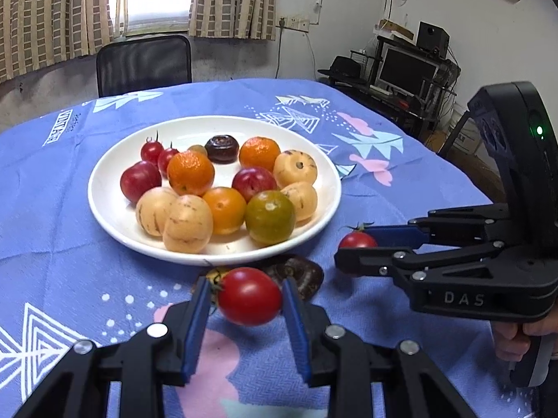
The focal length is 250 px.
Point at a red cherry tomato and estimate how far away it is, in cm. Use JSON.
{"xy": [248, 296], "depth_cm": 11.2}
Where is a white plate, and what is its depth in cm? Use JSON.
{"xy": [111, 209], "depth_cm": 21.0}
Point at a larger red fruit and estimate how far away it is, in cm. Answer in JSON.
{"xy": [141, 177], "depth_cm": 21.0}
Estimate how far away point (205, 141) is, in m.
0.324
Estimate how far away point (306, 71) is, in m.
1.419
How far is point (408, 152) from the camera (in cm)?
37.8
